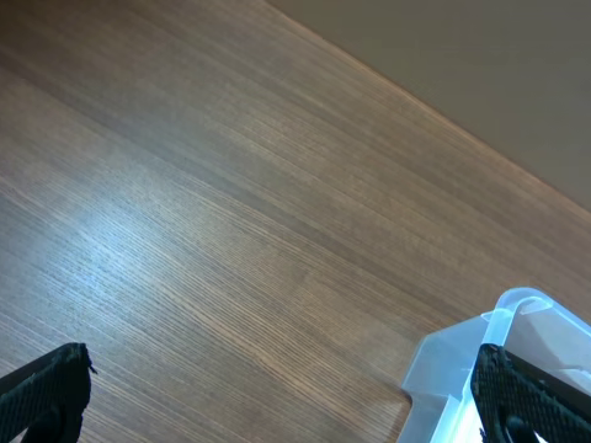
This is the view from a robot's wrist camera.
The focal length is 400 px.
Operator: Measure the gap from the fingertips to the container at (527, 325). (in centimetres) Answer in a sentence.
Robot: Measured from the fingertips, the container at (527, 325) is 28.7 centimetres away.
